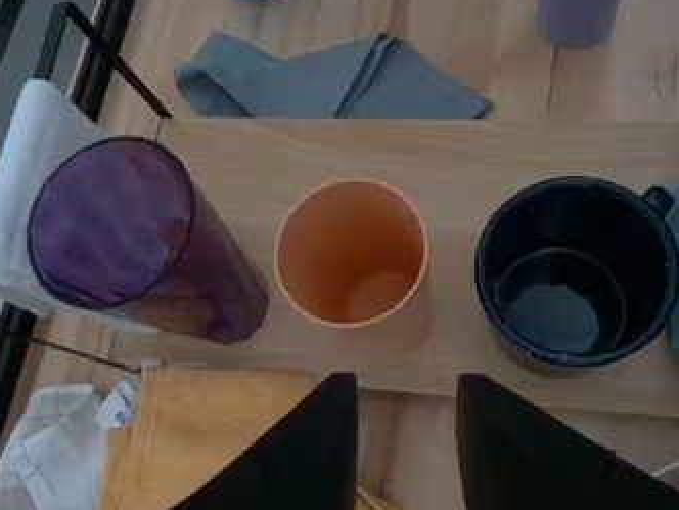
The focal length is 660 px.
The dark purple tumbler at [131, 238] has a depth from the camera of 377 millimetres.
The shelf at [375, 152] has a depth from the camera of 485 millimetres.
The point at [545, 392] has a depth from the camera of 404 millimetres.
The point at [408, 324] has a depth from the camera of 430 millimetres.
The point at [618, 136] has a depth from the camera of 450 millimetres.
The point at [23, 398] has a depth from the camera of 526 millimetres.
